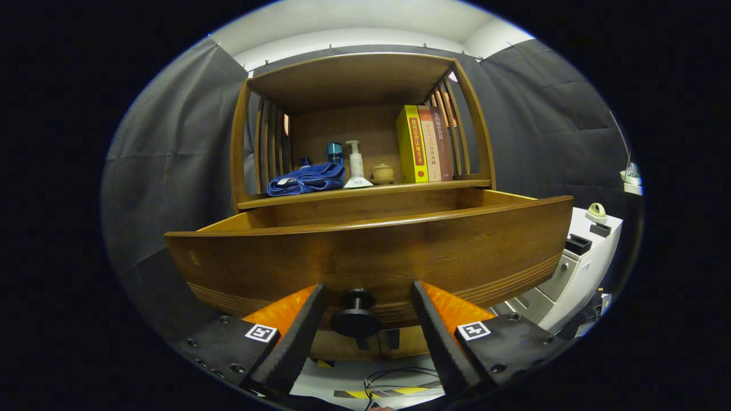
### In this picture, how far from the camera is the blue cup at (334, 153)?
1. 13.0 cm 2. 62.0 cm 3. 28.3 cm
2

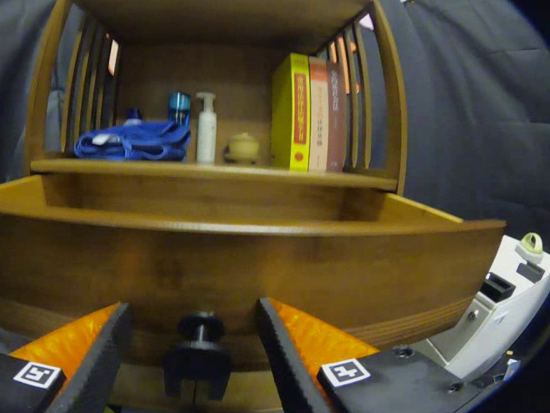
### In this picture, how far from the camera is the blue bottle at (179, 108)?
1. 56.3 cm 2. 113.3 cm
1

